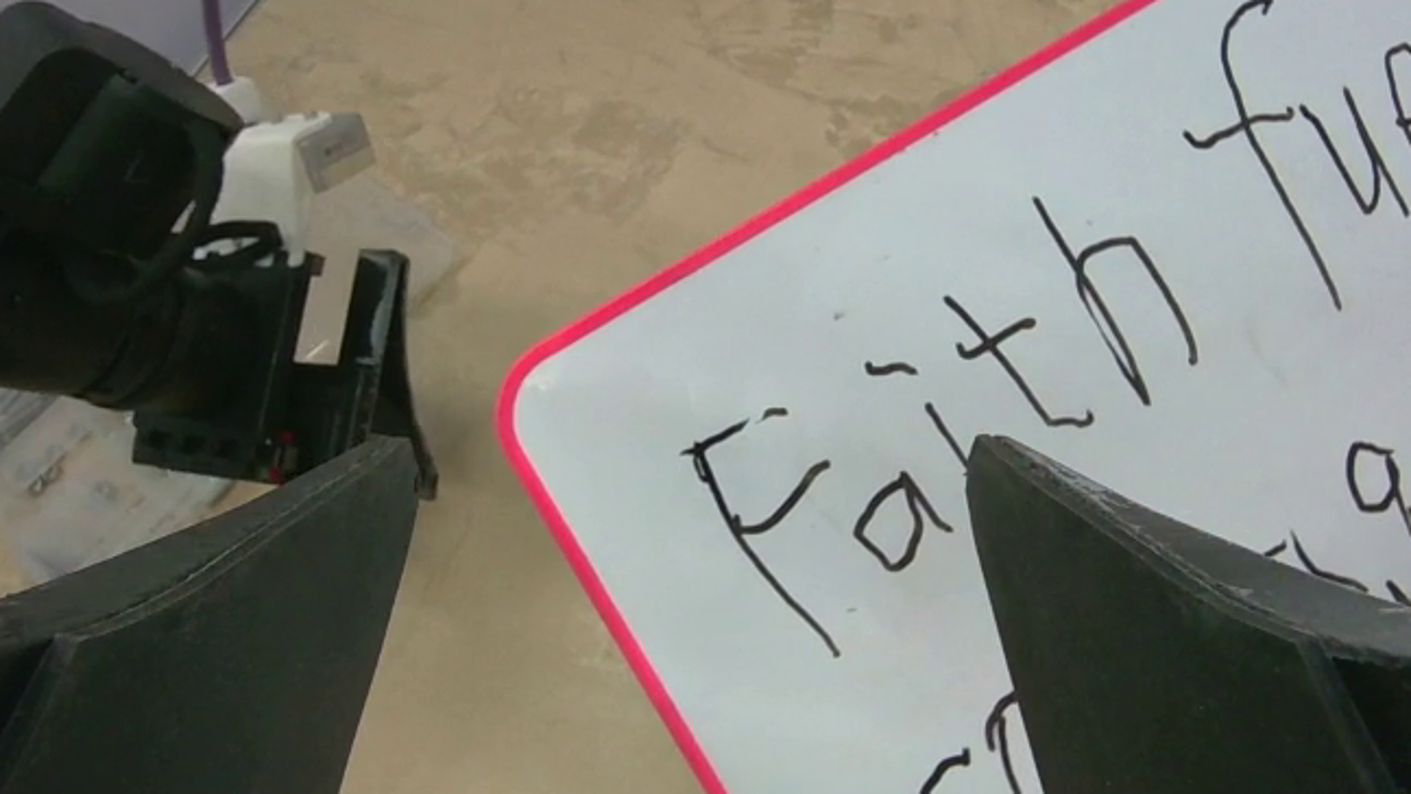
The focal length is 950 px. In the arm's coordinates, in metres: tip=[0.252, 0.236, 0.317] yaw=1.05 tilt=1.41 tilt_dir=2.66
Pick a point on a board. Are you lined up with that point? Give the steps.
Board: at (1215, 262)
Going straight down, the gripper lands at: (822, 699)
Offset right in the picture ≈ 0.147 m
Offset up in the picture ≈ 0.127 m
Picture right, in the arm's axes = (cos(yaw), sin(yaw)) = (cos(1.05), sin(1.05)) = (0.498, 0.867)
Picture up, in the arm's axes = (-sin(yaw), cos(yaw)) = (-0.867, 0.498)
Move = offset right × picture right + offset up × picture up = 0.147 × (0.498, 0.867) + 0.127 × (-0.867, 0.498) = (-0.037, 0.191) m
Goal = tip + move = (0.252, 0.236) + (-0.037, 0.191) = (0.215, 0.427) m
Distance to move = √((-0.037)² + 0.191²) = 0.195 m
Lined up (within 0.02 m)? 0.195 ≥ 0.02, so no
